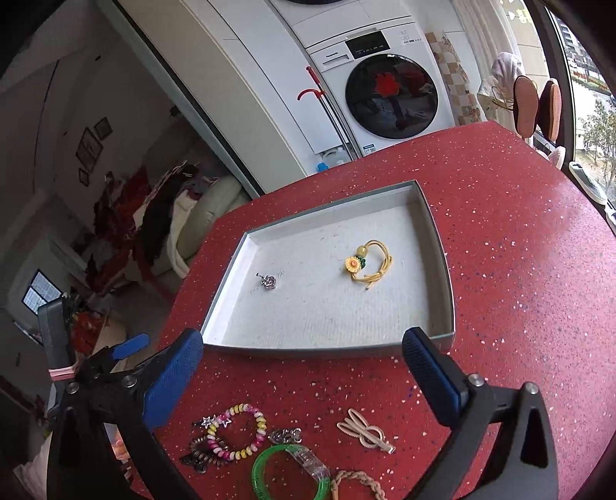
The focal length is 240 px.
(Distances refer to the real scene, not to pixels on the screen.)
Query: Judging from the image, how far is point 181,277 from point 278,124?
Result: Estimated: 939 mm.
Query: Estimate how far from the lens point 131,169 is.
Result: The depth is 2077 mm.
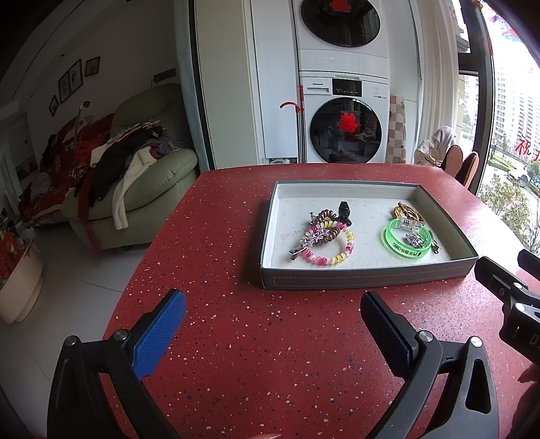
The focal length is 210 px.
Query: Judging from the image, how far is point 159,74 from point 149,366?
Result: Estimated: 2269 mm.
Query: Estimate how far from the lens point 288,142 is.
Result: The depth is 1325 mm.
